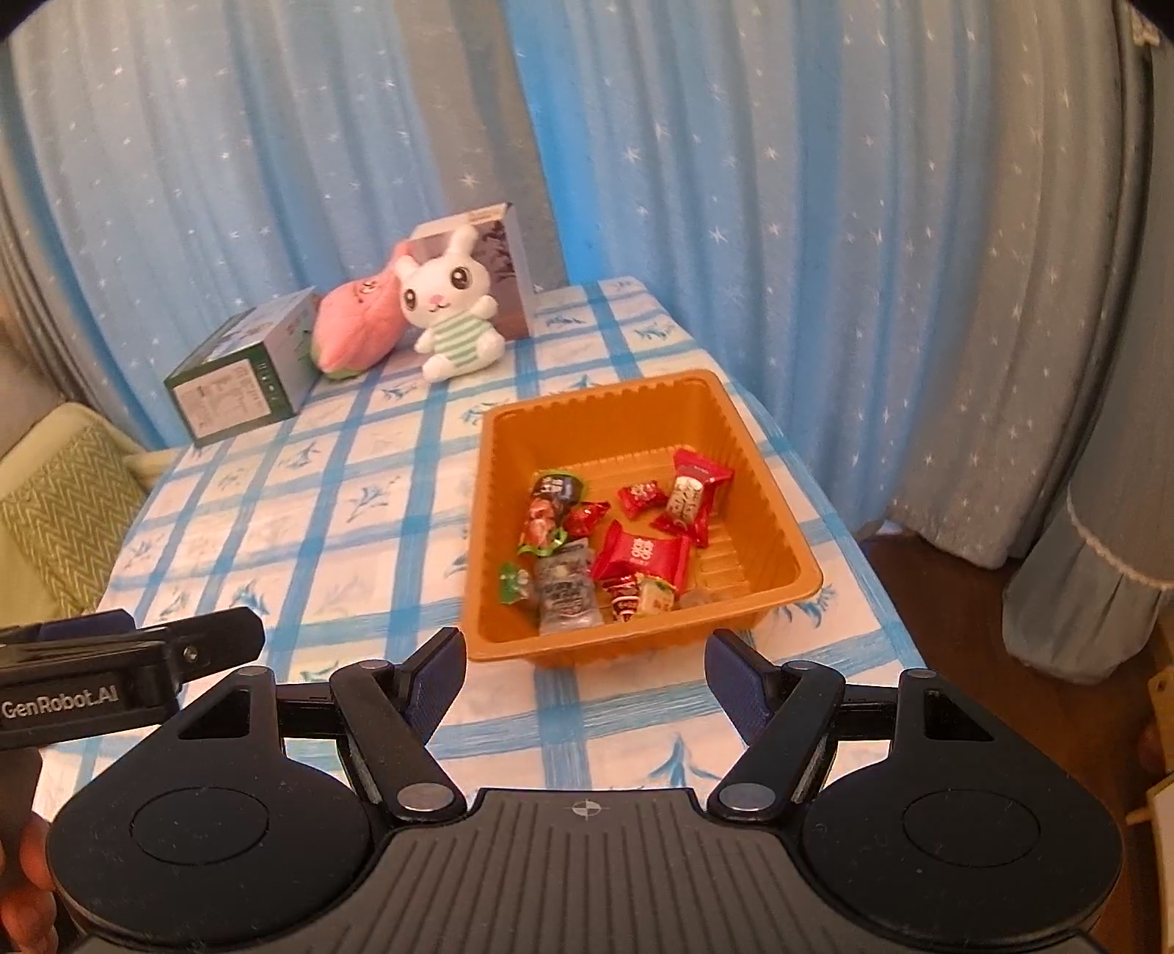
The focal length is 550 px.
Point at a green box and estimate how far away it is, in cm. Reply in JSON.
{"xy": [250, 376], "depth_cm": 67.1}
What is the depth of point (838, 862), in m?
0.04
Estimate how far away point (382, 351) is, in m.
0.78
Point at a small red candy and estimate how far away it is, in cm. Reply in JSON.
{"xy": [698, 475], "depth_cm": 41.9}
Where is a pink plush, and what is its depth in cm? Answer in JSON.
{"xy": [360, 323], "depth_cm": 72.1}
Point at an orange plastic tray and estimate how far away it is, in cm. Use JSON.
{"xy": [617, 435], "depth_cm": 51.6}
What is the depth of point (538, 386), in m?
0.65
